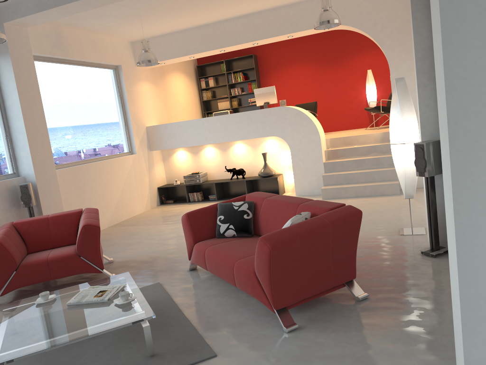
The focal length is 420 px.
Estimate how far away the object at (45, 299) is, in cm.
350.5
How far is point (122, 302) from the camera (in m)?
3.221
